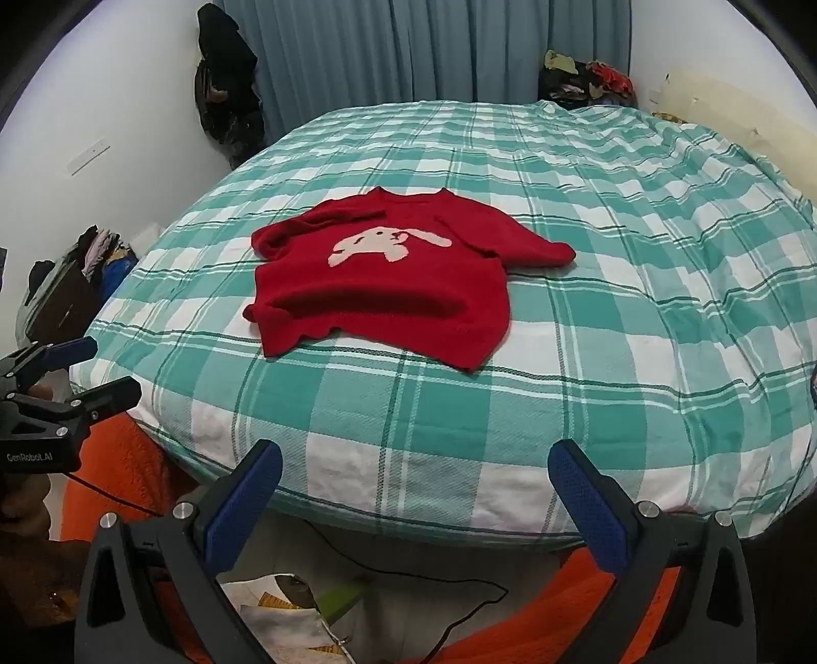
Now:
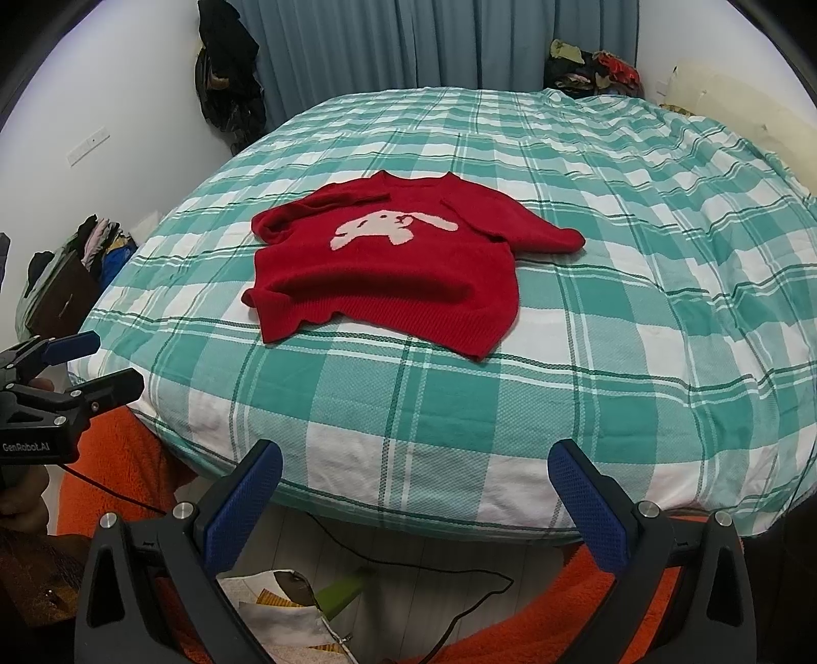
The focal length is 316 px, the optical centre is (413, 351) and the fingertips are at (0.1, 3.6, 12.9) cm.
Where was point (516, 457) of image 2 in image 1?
[507, 464]
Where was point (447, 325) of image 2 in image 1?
[441, 339]
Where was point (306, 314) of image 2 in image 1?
[305, 329]
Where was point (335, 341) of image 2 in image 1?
[333, 355]
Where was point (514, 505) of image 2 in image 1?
[507, 511]
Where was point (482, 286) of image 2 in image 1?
[474, 300]
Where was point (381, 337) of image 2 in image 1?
[377, 352]
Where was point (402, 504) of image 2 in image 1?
[398, 510]
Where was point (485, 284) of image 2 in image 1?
[478, 298]
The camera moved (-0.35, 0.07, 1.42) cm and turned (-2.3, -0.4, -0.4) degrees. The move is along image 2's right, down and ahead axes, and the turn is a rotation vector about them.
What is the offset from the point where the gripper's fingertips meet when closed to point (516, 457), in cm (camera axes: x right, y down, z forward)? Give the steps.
Match in image 1: (507, 464)
Lens distortion: small
Corrected for the turn = (507, 464) rotated by (2.3, 0.4, 0.4) degrees = (507, 451)
Disparity in x = 507 - 516 = -9 px, too small to triangulate
Estimated depth ≈ 25.6 cm
Right of the camera ≈ 9.1 cm
Down from the camera ≈ 9.3 cm
From the fingertips = (right, down, depth) - fingertips = (9.1, 9.3, 25.6) - (0.1, 3.6, 12.9) = (9.0, 5.7, 12.7) cm
If I closed now, would that point be between the fingertips? no
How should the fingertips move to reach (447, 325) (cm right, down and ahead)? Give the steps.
Match in image 1: (441, 339)
Lens distortion: small
Corrected for the turn = (441, 339) rotated by (2.3, 0.4, 0.4) degrees = (443, 326)
Disparity in x = 443 - 447 = -4 px, too small to triangulate
Estimated depth ≈ 32.1 cm
Right of the camera = (x - centre x) * depth / focal length = (447 - 413) * 32.1 / 316 = 3.5 cm
Down from the camera = (y - centre y) * depth / focal length = (325 - 351) * 32.1 / 316 = -2.6 cm
From the fingertips = (right, down, depth) - fingertips = (3.5, -2.6, 32.1) - (0.1, 3.6, 12.9) = (3.4, -6.2, 19.2) cm
If I closed now, would that point be between the fingertips? no
